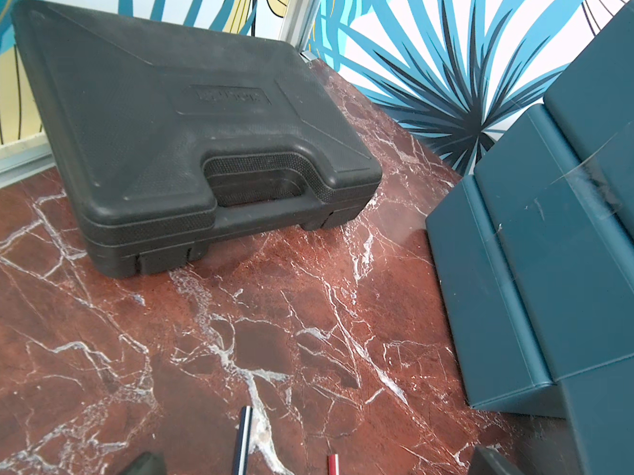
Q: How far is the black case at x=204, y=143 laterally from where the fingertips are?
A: Best guess: 3.0 inches to the left.
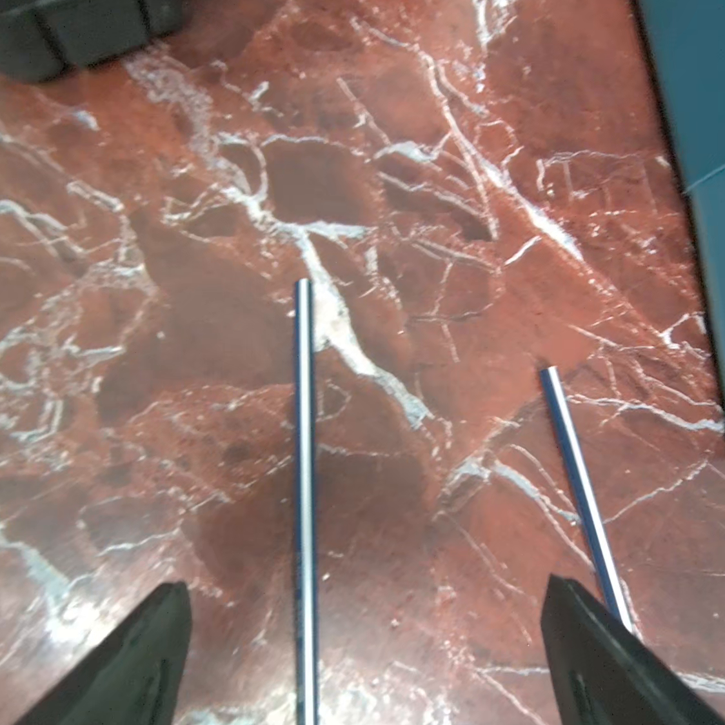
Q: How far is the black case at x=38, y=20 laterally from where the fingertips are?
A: Best guess: 4.0 inches to the left.
